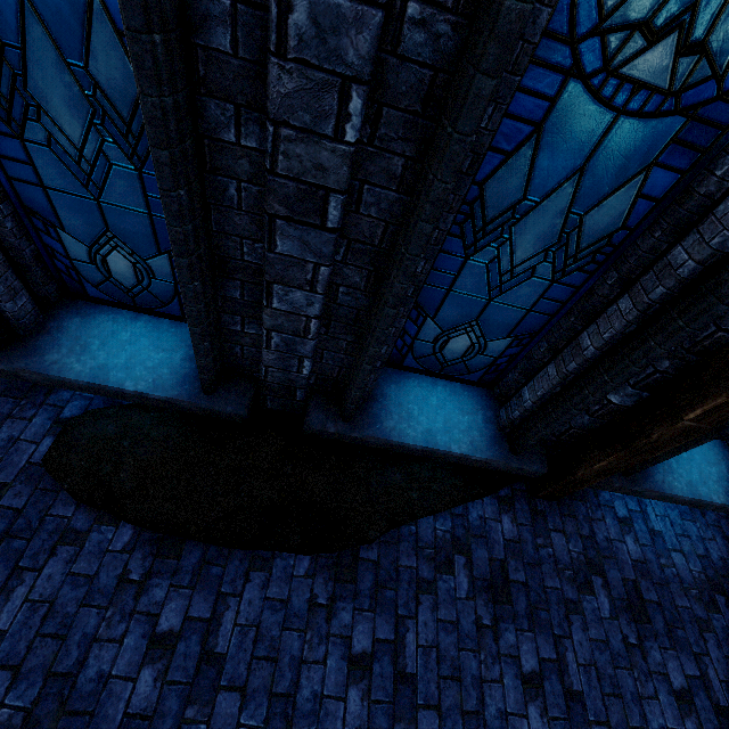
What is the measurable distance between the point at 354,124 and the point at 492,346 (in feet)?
7.72

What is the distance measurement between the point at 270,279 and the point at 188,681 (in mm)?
2905

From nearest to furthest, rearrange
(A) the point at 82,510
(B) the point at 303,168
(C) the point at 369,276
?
(B) the point at 303,168 < (C) the point at 369,276 < (A) the point at 82,510

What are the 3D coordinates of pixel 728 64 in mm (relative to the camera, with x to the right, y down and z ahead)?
(1734, -1430, 1736)

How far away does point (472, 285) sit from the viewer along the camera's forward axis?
9.47 ft

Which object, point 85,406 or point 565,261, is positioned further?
point 85,406

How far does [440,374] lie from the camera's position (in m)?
3.83

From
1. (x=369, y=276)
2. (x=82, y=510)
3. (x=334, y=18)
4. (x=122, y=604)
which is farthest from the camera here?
(x=82, y=510)

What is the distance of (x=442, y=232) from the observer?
80.7 inches

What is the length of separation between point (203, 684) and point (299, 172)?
11.3ft

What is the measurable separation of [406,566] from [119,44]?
4.17m

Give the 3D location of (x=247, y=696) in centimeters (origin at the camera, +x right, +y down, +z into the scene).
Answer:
(-84, 239, 263)

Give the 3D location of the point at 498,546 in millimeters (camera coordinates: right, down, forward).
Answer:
(1358, 1843, 3697)

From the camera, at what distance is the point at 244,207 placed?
210 cm

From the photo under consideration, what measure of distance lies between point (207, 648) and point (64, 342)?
2786 mm

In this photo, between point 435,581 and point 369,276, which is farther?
point 435,581

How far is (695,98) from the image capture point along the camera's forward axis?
1.85m

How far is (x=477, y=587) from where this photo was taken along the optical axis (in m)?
3.42

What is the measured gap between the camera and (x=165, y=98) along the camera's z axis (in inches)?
58.7

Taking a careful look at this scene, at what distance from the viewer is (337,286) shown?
2502 millimetres

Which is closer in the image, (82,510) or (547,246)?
(547,246)

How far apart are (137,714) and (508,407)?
3.73 metres

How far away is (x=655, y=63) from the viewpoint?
1756 millimetres
